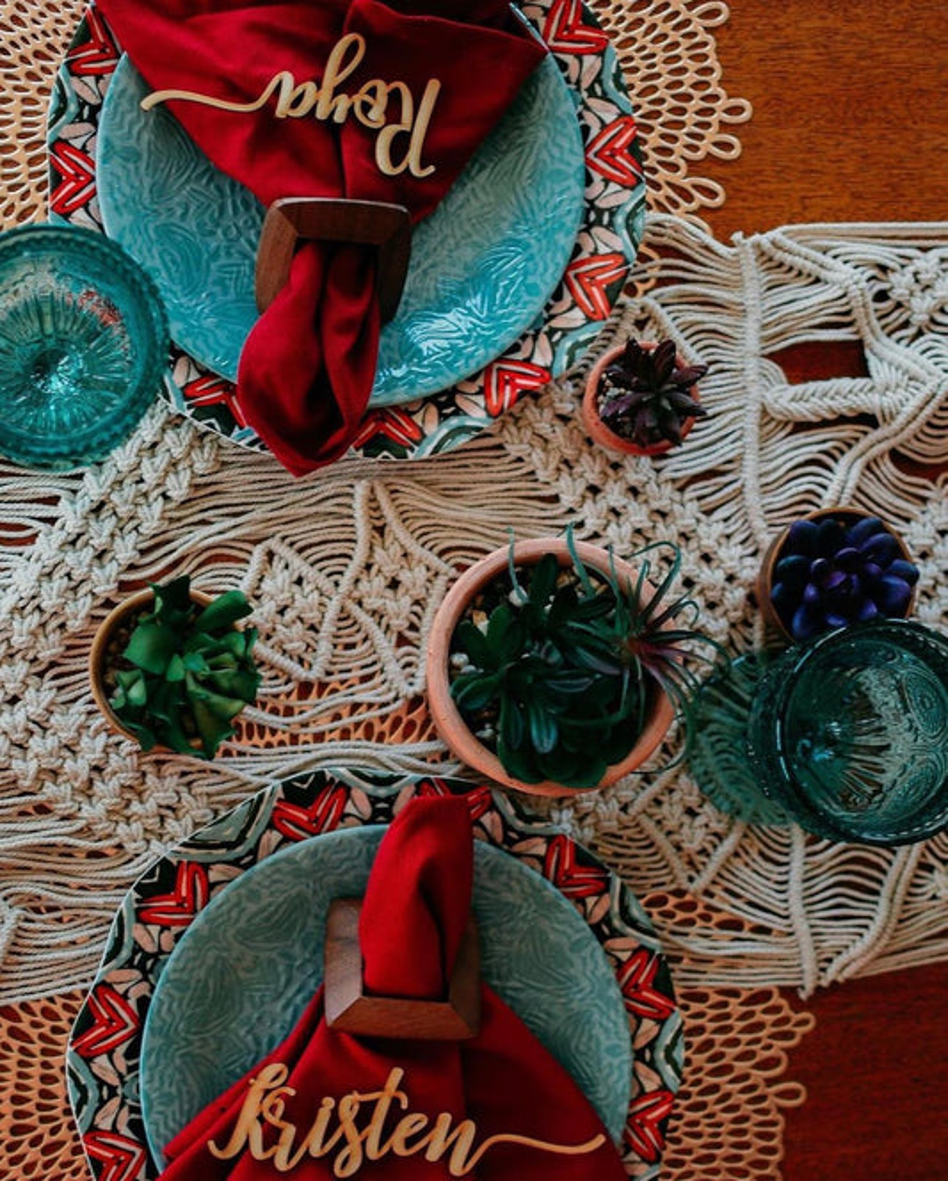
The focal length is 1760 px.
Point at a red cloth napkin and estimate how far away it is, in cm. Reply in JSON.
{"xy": [429, 1068], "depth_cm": 74.7}
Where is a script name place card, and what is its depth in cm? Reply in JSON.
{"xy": [365, 1130], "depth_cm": 74.3}
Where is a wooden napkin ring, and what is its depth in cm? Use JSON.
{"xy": [333, 230], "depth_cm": 74.5}
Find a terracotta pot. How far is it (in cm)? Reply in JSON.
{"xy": [441, 673], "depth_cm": 76.6}
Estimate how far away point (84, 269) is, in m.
0.76
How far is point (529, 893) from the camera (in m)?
0.79
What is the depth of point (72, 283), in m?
0.76
